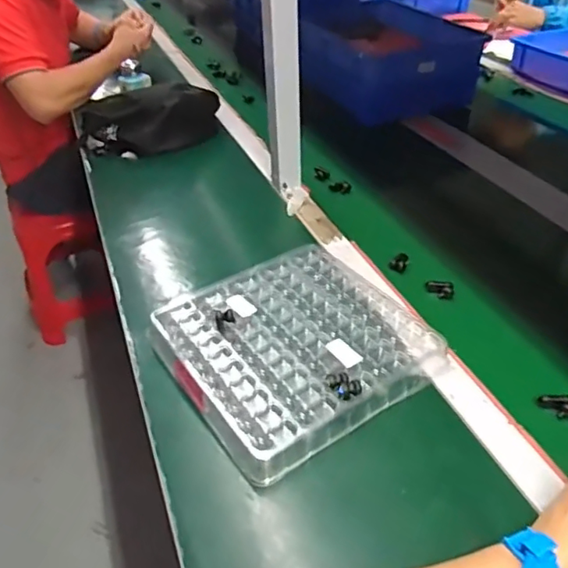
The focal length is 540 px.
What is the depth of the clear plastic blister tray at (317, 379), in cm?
64.2
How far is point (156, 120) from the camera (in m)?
1.067
